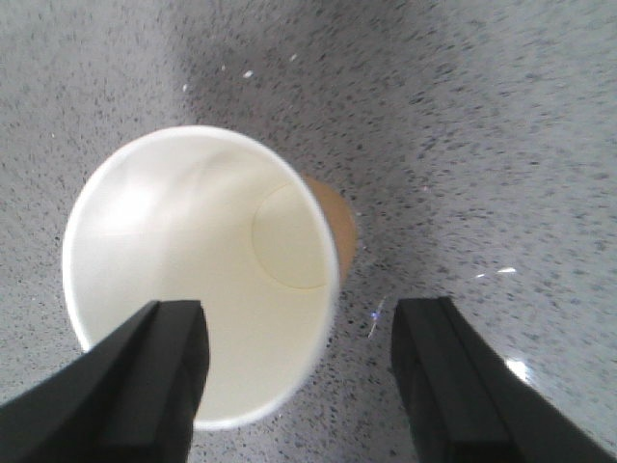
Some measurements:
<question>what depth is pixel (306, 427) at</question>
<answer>26.3cm.</answer>
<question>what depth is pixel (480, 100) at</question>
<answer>23.5cm.</answer>
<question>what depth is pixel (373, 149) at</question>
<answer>24.9cm.</answer>
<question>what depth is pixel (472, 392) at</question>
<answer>7.8cm.</answer>
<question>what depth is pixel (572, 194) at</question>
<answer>22.5cm.</answer>
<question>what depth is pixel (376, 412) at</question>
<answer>25.2cm.</answer>
